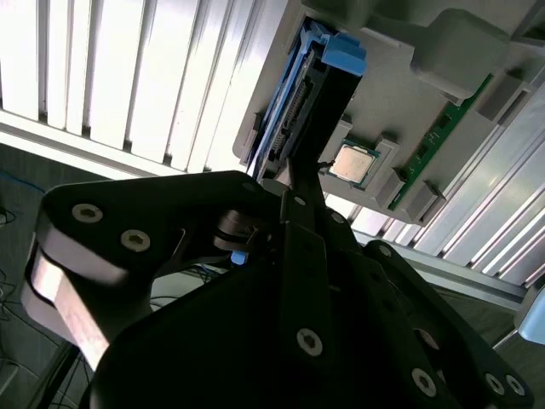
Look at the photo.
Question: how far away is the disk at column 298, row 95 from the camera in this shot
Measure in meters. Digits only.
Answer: 0.142

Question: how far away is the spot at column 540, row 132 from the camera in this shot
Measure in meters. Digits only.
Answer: 0.300

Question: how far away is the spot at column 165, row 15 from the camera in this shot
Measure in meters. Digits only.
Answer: 0.262

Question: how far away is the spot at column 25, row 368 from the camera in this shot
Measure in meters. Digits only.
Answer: 2.069

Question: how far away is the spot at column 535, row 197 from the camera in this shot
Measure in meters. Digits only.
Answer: 0.336

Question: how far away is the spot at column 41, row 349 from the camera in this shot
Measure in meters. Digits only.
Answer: 1.946

